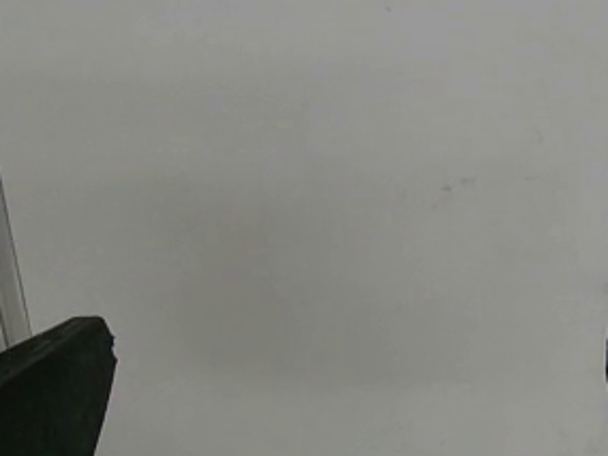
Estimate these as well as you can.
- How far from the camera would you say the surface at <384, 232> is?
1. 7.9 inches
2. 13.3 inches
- 2.
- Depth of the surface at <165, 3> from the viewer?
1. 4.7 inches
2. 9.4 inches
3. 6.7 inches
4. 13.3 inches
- 4.
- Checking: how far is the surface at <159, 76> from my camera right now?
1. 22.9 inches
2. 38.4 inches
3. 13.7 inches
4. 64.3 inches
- 3.
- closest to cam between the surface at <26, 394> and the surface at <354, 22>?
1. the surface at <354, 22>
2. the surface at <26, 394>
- 2.
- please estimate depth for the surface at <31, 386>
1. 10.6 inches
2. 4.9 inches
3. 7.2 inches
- 2.
